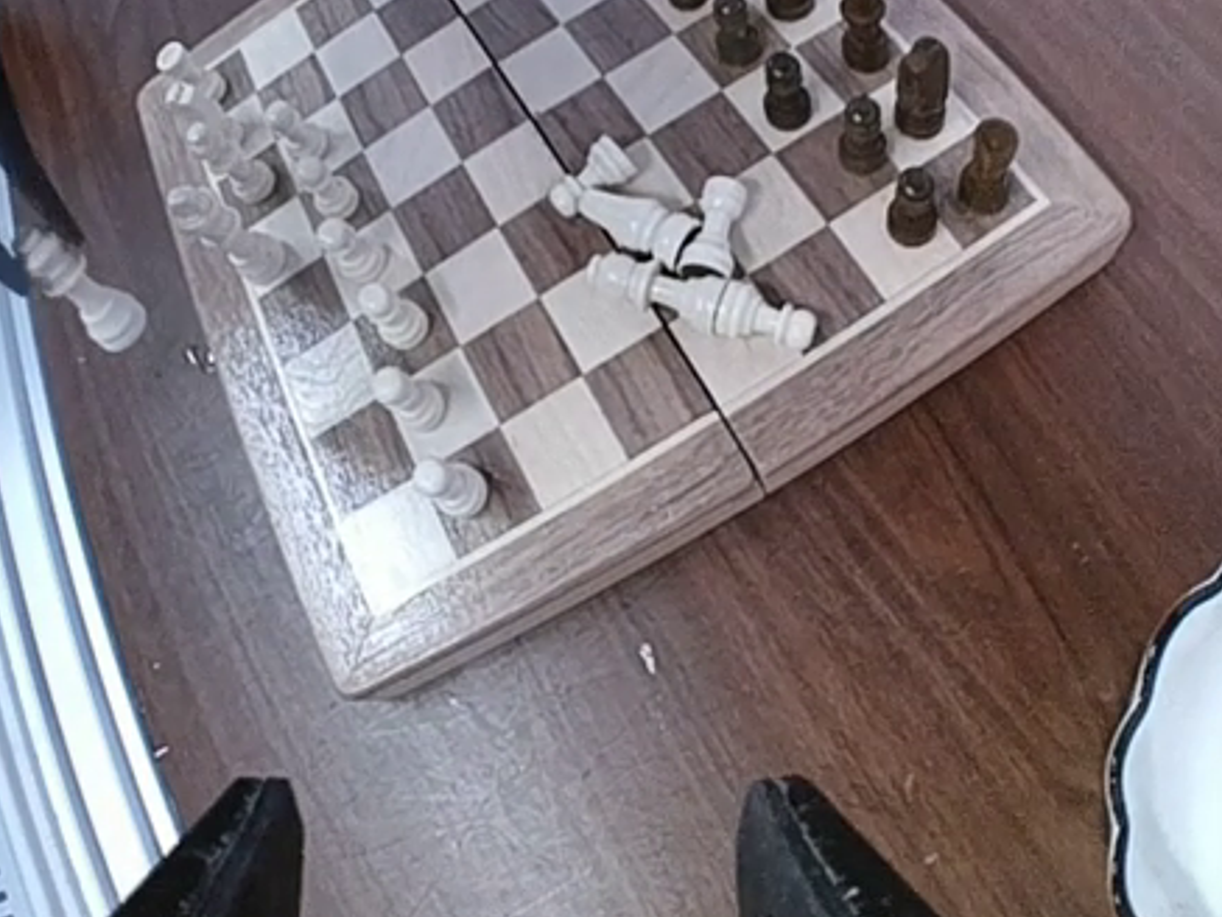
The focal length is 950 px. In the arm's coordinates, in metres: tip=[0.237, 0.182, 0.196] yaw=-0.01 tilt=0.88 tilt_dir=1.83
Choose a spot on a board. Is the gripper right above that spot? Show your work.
Board: at (493, 32)
Spot straight below the gripper: (712, 758)
Error right in the image ≈ -0.055 m
Error up in the image ≈ 0.253 m
Image right, in the arm's axes = (cos(yaw), sin(yaw)) = (cos(-0.01), sin(-0.01)) = (1.000, -0.010)
Image up, in the arm's axes = (-sin(yaw), cos(yaw)) = (0.010, 1.000)
Move = error right × image right + error up × image up = -0.055 × (1.000, -0.010) + 0.253 × (0.010, 1.000) = (-0.052, 0.254) m
Goal = tip + move = (0.237, 0.182) + (-0.052, 0.254) = (0.185, 0.436) m
Length of the move = √((-0.052)² + 0.254²) = 0.259 m
Lined up (within 0.02 m)? 0.259 ≥ 0.02, so no
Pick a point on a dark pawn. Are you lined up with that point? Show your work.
Dark pawn: at (921, 102)
Spot straight below the gripper: (712, 758)
Error right in the image ≈ 0.085 m
Error up in the image ≈ 0.177 m
Image right, in the arm's axes = (cos(yaw), sin(yaw)) = (cos(-0.01), sin(-0.01)) = (1.000, -0.010)
Image up, in the arm's axes = (-sin(yaw), cos(yaw)) = (0.010, 1.000)
Move = error right × image right + error up × image up = 0.085 × (1.000, -0.010) + 0.177 × (0.010, 1.000) = (0.087, 0.176) m
Goal = tip + move = (0.237, 0.182) + (0.087, 0.176) = (0.324, 0.358) m
Length of the move = √(0.087² + 0.176²) = 0.196 m
Lined up (within 0.02 m)? 0.196 ≥ 0.02, so no
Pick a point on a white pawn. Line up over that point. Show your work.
White pawn: at (418, 403)
Spot straight below the gripper: (712, 758)
Error right in the image ≈ -0.079 m
Error up in the image ≈ 0.110 m
Image right, in the arm's axes = (cos(yaw), sin(yaw)) = (cos(-0.01), sin(-0.01)) = (1.000, -0.010)
Image up, in the arm's axes = (-sin(yaw), cos(yaw)) = (0.010, 1.000)
Move = error right × image right + error up × image up = -0.079 × (1.000, -0.010) + 0.110 × (0.010, 1.000) = (-0.078, 0.111) m
Goal = tip + move = (0.237, 0.182) + (-0.078, 0.111) = (0.159, 0.293) m
Length of the move = √((-0.078)² + 0.111²) = 0.136 m
Lined up before moving (within 0.02 m)? 0.136 ≥ 0.02, so no
